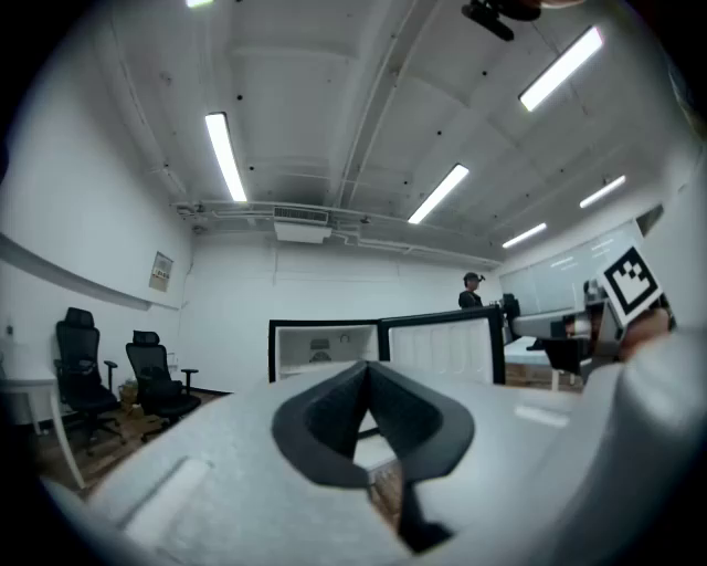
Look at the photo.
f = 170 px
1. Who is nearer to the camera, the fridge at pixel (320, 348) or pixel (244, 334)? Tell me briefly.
the fridge at pixel (320, 348)
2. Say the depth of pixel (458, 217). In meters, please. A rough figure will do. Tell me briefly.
Close to 3.6 m.
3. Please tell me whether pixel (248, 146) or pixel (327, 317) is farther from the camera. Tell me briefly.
Pixel (327, 317) sits farther back.
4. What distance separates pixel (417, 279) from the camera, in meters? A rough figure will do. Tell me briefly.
That's 3.8 m.
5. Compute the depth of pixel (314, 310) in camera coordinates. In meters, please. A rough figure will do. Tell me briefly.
Roughly 3.0 m from the viewpoint.
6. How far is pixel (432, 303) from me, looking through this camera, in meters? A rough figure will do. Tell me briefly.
Roughly 3.8 m.
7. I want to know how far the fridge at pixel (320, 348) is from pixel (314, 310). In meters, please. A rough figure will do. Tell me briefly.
2.3 m or so.
